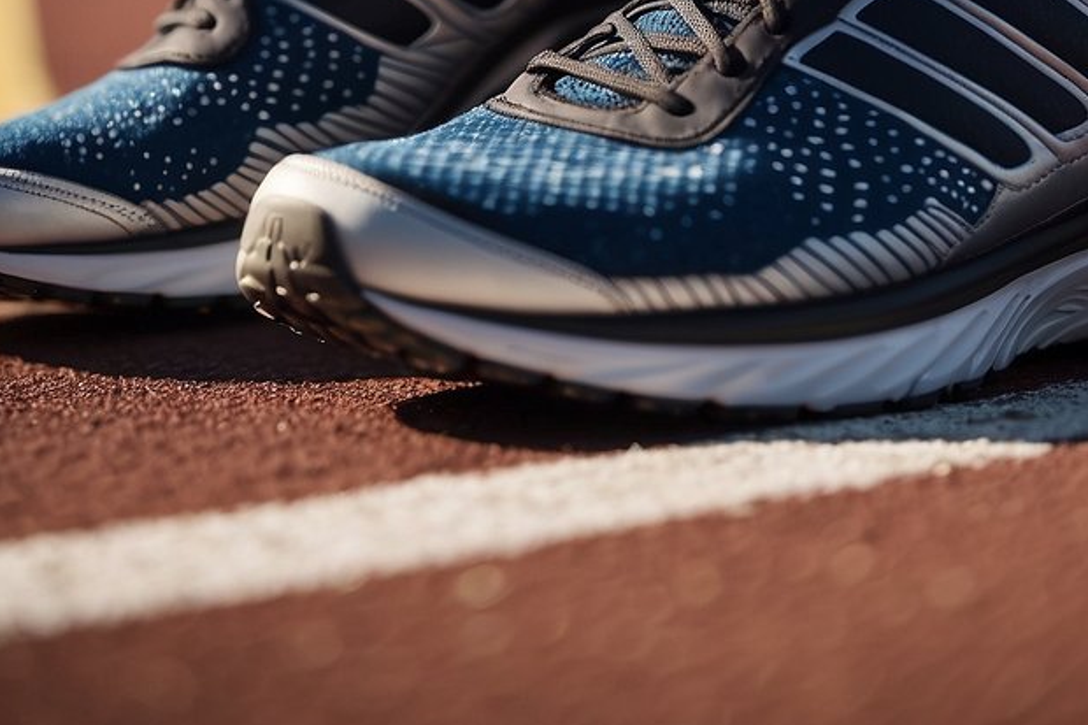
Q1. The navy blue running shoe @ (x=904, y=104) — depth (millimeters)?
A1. around 638 mm

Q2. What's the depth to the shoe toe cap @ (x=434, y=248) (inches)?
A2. around 23.3 in

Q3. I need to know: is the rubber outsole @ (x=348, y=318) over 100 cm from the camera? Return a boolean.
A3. false

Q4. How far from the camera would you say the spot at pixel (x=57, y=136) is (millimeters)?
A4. around 709 mm

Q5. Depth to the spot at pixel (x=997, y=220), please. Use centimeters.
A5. around 63.7 cm

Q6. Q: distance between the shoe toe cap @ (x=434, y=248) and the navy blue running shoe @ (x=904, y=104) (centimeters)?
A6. around 12.1 cm

